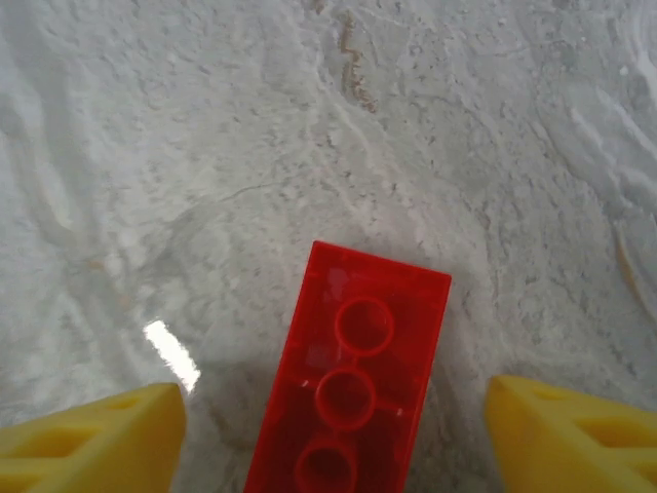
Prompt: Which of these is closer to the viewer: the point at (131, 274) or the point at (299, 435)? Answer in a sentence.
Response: The point at (299, 435) is closer.

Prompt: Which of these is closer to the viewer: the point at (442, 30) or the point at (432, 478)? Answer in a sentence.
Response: The point at (432, 478) is closer.

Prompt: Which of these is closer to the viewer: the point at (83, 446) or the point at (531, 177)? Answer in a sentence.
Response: The point at (83, 446) is closer.

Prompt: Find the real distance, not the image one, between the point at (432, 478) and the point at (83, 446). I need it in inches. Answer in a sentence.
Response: They're about 3.2 in apart.

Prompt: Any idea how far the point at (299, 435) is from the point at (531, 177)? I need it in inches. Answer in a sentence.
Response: My estimate is 3.6 in.

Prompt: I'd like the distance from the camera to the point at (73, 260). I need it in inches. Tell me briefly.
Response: Roughly 4.8 in.

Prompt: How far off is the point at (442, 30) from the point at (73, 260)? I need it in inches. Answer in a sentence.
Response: It's about 5.3 in.

